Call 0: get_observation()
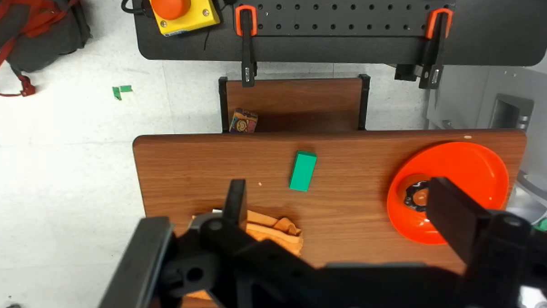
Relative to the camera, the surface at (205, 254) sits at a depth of 11 cm.
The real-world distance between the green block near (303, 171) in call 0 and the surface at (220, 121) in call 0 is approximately 81 cm.
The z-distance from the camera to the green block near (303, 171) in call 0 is 51 cm.
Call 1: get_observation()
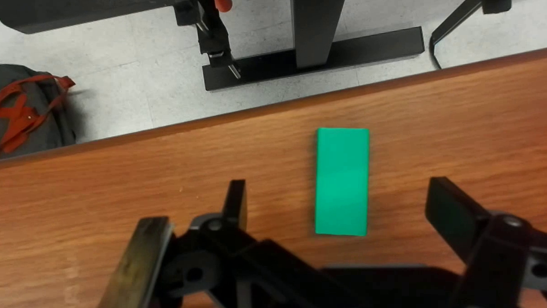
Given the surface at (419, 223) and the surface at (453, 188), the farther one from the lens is the surface at (419, 223).
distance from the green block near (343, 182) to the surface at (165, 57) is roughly 92 cm
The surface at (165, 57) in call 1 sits 99 cm from the camera.
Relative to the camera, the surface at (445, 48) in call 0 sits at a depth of 48 cm.
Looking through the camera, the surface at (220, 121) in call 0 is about 127 cm away.
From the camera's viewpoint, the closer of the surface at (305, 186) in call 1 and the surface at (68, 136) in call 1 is the surface at (305, 186) in call 1.
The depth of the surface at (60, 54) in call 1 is 102 cm.
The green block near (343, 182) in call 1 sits 20 cm from the camera.
